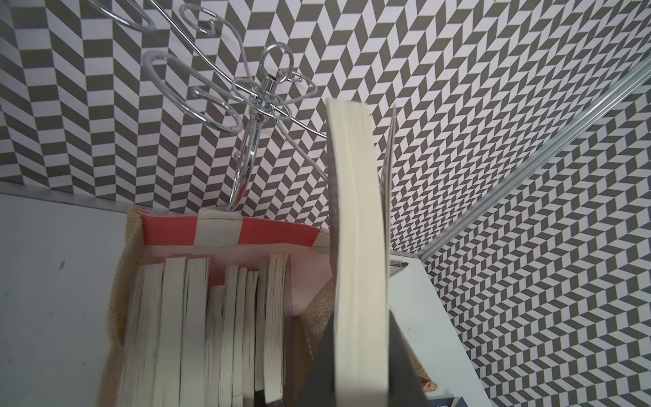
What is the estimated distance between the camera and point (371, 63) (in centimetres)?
37.7

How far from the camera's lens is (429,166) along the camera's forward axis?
588 mm

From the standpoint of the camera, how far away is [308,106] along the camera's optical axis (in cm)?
39.9

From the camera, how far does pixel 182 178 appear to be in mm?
441

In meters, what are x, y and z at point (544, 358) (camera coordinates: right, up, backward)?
(0.539, -0.365, -0.594)

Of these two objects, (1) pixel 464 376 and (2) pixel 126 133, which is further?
(1) pixel 464 376

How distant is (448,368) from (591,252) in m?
0.46

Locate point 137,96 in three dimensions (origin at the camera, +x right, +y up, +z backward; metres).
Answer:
(-0.293, 0.155, -0.332)

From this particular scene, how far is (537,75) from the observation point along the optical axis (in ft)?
1.55

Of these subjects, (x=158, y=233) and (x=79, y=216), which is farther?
(x=79, y=216)

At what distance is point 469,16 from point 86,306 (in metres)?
0.71

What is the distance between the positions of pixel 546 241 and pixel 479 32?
55.7cm

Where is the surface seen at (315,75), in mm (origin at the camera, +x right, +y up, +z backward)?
(-35, 203, -366)

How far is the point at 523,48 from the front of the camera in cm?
42.3

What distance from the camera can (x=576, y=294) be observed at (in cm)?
56.6

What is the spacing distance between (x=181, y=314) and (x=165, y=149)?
0.32 meters

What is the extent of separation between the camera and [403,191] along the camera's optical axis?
2.057 ft

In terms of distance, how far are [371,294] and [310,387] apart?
27 mm

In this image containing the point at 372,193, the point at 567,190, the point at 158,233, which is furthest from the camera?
the point at 567,190

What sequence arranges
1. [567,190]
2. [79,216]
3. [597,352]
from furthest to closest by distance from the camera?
[567,190] → [597,352] → [79,216]

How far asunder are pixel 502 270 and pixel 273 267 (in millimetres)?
741

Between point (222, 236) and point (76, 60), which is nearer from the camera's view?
point (222, 236)

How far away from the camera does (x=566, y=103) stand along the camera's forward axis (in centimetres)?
56.1
